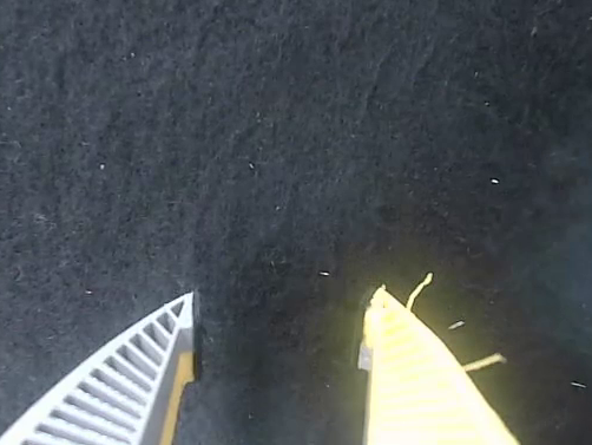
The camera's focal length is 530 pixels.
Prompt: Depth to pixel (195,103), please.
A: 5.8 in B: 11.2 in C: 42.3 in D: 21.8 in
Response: A

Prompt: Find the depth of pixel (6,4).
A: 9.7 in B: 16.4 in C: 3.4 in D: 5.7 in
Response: D

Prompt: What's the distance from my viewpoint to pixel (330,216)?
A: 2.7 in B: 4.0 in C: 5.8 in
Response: C

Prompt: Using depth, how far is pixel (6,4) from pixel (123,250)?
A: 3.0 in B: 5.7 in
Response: A

